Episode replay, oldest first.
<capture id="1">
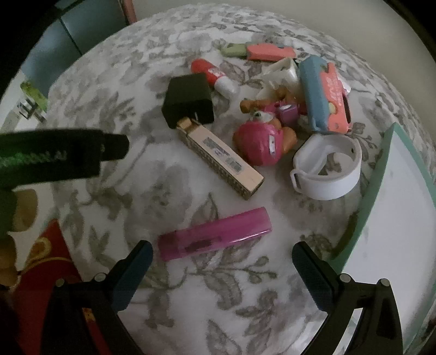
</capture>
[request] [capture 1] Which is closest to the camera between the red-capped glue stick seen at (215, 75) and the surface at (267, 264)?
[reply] The surface at (267, 264).
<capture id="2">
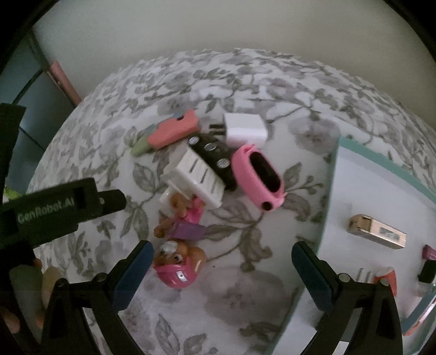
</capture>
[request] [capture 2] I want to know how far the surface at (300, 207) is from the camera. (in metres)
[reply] Around 0.148m.
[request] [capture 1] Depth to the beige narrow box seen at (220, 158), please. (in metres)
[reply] Around 0.114m.
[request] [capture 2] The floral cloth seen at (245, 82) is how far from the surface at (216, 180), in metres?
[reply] Around 0.203m.
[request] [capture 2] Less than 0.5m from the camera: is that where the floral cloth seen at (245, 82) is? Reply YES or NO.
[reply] YES.
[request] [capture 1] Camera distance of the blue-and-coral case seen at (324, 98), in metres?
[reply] Around 0.093m.
